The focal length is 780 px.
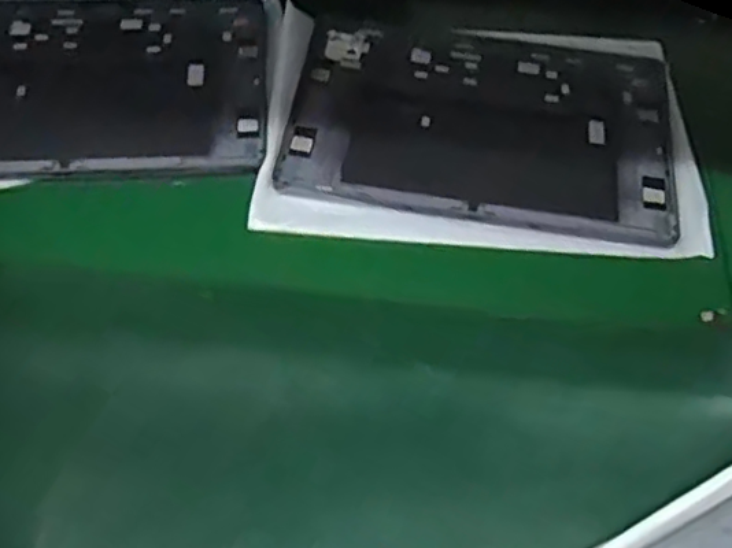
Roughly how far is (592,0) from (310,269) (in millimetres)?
328

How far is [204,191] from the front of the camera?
0.487m

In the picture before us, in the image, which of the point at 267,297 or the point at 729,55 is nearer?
the point at 267,297

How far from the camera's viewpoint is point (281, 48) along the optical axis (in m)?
0.551

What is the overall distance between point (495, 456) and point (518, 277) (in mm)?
113

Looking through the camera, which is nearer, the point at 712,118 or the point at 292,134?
the point at 292,134

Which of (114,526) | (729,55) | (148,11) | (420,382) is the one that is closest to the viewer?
(114,526)

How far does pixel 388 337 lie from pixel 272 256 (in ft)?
0.280

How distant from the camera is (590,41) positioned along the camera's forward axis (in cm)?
59.5

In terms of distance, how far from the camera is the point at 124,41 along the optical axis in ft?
1.858

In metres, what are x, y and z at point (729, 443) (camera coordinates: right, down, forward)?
(0.182, 0.085, 0.392)

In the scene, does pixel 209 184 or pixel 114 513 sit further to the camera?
pixel 209 184

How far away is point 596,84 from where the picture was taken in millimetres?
564

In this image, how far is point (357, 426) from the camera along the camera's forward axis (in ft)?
1.369

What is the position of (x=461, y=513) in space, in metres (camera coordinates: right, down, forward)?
(0.047, 0.119, 0.391)

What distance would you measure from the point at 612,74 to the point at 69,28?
396 mm

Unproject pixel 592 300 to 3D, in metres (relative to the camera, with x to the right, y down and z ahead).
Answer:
(0.132, 0.016, 0.457)

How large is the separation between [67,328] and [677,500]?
326mm

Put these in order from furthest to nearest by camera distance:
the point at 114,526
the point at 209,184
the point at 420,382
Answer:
the point at 209,184, the point at 420,382, the point at 114,526

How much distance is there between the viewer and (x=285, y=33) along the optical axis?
555 millimetres

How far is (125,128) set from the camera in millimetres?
518

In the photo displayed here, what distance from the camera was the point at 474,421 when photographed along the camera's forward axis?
1.378ft

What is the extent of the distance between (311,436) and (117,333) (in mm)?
120
